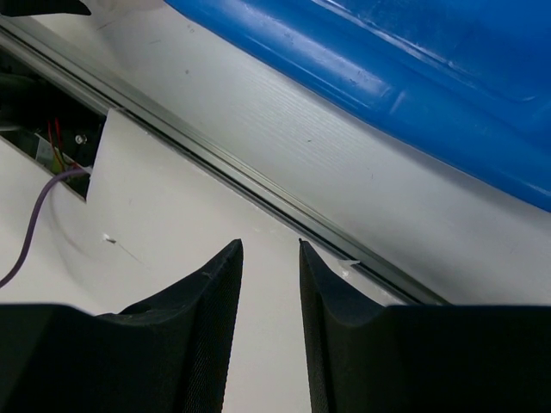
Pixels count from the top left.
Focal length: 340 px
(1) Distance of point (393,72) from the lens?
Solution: 0.153 meters
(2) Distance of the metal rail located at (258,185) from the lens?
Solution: 0.337 meters
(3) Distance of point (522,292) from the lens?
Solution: 0.277 meters
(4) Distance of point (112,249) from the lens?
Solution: 0.420 meters
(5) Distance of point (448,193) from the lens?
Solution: 0.281 meters
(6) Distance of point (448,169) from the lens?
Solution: 0.277 meters
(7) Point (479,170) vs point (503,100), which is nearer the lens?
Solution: point (479,170)
